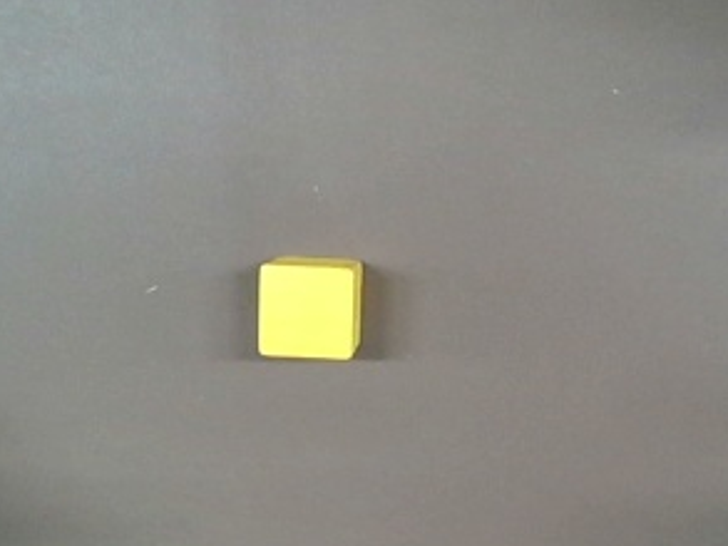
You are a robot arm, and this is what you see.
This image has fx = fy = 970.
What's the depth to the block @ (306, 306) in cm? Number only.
52

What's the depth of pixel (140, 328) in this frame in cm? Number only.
58

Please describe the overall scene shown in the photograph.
A single yellow block with slightly rounded corners rests on a plain, brownish-grey surface, viewed from above. A few tiny pale specks are visible on the surface, which is otherwise empty.

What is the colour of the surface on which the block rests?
Brownish grey

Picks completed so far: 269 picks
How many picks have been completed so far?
269 picks

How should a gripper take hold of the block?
Grasp it gently by two opposite sides.

